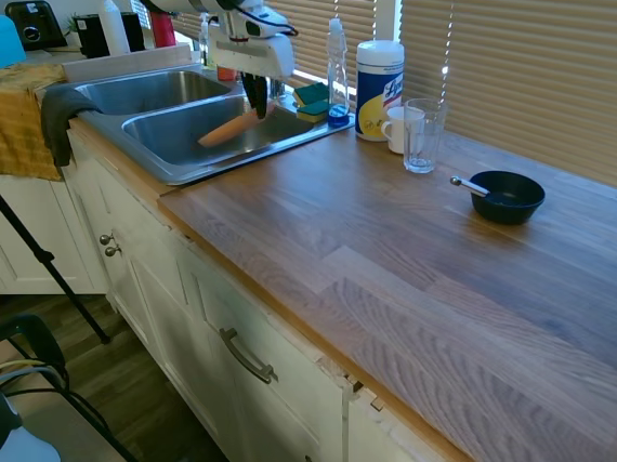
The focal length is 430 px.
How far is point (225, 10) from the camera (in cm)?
67.6
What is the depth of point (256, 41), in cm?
76.3
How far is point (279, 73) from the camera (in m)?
0.780
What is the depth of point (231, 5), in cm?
67.0
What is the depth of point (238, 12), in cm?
74.3
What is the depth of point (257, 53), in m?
0.792
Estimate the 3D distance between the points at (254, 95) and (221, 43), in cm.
11.6
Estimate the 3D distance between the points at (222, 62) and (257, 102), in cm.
10.4
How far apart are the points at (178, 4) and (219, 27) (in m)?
0.156
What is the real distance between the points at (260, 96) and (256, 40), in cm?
12.8
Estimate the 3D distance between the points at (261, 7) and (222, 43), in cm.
12.5
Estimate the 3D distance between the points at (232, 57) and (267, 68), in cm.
9.6
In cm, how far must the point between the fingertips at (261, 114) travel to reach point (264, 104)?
2.6
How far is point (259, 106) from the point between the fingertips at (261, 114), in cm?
2.8
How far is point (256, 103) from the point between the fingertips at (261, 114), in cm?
3.1
